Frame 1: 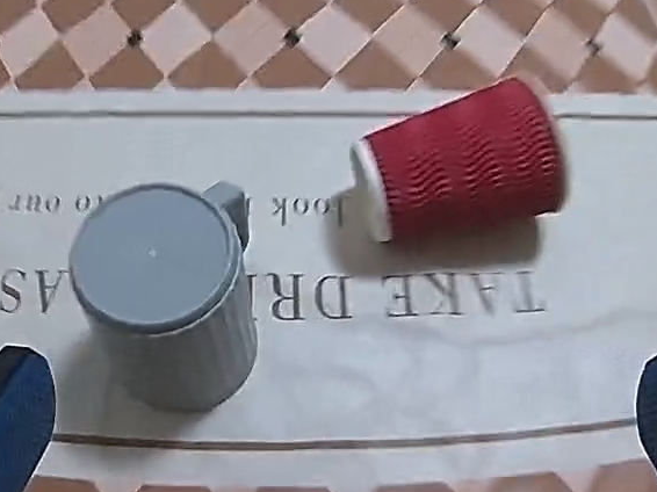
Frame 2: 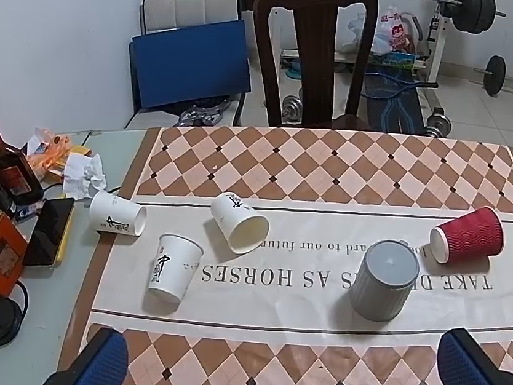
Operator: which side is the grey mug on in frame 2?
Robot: right
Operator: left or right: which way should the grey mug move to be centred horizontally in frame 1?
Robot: right
